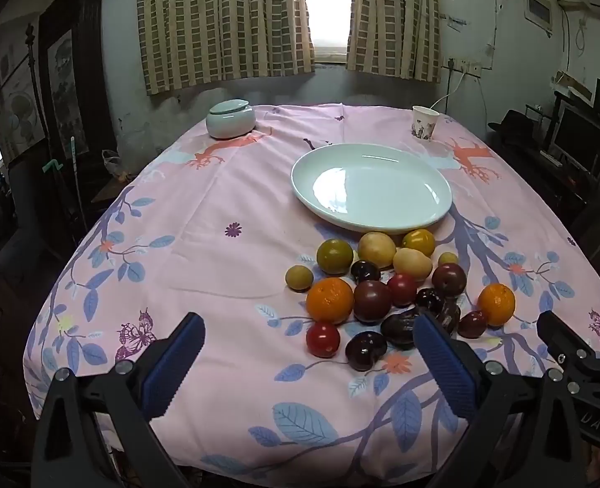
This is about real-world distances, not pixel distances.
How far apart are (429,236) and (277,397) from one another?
0.238 m

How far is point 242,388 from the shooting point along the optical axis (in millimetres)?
187

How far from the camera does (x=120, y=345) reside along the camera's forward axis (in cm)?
21.2

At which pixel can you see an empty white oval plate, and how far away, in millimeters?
(370,187), 402 millimeters

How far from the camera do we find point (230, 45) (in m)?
0.895

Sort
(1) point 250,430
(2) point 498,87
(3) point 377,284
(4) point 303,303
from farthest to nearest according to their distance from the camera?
(2) point 498,87 > (4) point 303,303 > (3) point 377,284 > (1) point 250,430

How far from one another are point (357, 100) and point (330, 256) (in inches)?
47.00

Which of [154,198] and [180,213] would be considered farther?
[154,198]

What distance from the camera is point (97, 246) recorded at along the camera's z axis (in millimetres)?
325

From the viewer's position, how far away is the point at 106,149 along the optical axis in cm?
115.8

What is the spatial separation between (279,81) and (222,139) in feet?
2.436

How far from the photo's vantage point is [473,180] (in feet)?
1.374

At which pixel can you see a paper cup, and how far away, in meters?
(424, 122), 0.525 meters

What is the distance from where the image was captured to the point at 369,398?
0.554 feet

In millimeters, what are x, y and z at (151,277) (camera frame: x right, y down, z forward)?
(-189, 43, 285)

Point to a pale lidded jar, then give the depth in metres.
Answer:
(230,118), 0.581 metres

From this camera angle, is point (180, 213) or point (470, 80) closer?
point (180, 213)

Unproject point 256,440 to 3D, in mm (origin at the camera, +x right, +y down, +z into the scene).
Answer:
(-34, 148, 149)

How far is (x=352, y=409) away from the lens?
0.540 feet

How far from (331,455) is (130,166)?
1.329 metres
